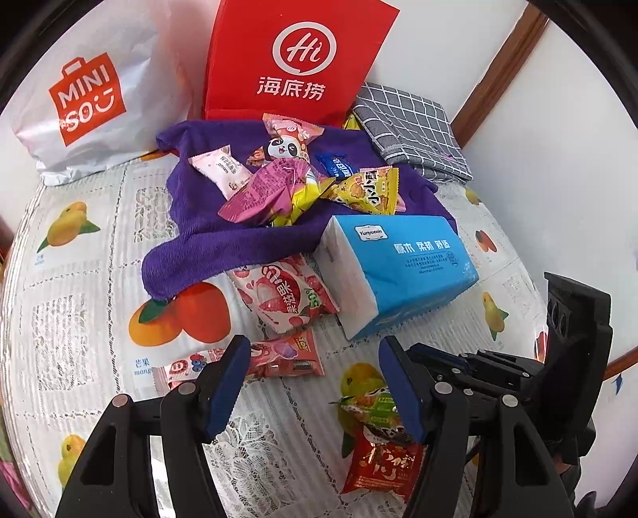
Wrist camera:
Question: Can you tell me which is farther away, the folded grey checked cloth @ x=414, y=131 or the red packet @ x=379, y=466?
[a] the red packet [b] the folded grey checked cloth
Answer: [b]

Question: Next, the distance between the strawberry packet @ x=283, y=295 and the small berry packet @ x=183, y=368.
[a] 2 inches [b] 4 inches
Answer: [b]

Question: Where along the depth axis is the strawberry packet @ x=283, y=295, counting from the camera?
[a] 8 inches [b] 4 inches
Answer: [a]

Question: The pink packet @ x=287, y=358 closer than 3 inches to the lens?
[a] Yes [b] No
Answer: [b]

Question: Can you tell how far point x=229, y=273 is from the camera?
[a] 2 inches [b] 8 inches [c] 5 inches [d] 3 inches
Answer: [b]

Question: What's the z-distance of the purple cloth @ x=199, y=239 from the camera?
[a] 7 inches [b] 14 inches
Answer: [a]

Question: From where this photo was taken, how far away is point x=294, y=328?
[a] 18 inches [b] 7 inches [c] 12 inches [d] 29 inches
Answer: [b]

